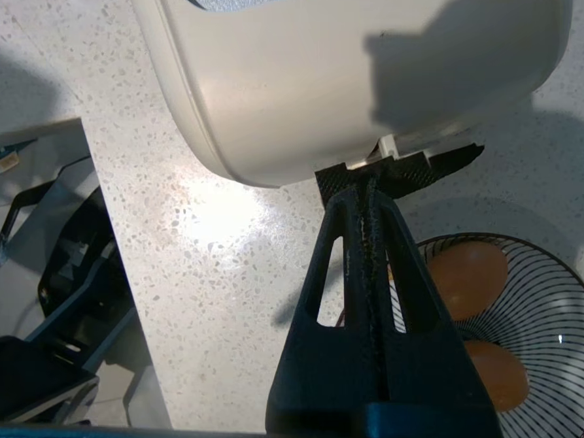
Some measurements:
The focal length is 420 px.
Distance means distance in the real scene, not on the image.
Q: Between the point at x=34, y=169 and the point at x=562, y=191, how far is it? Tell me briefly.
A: Roughly 124.3 centimetres in a straight line.
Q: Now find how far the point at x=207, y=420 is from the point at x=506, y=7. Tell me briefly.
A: Estimated: 31.7 centimetres.
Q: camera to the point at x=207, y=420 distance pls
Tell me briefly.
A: About 31.7 centimetres.
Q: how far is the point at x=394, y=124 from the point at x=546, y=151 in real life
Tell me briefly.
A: Approximately 20.1 centimetres.
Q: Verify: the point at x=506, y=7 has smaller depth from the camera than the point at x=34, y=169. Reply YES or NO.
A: YES
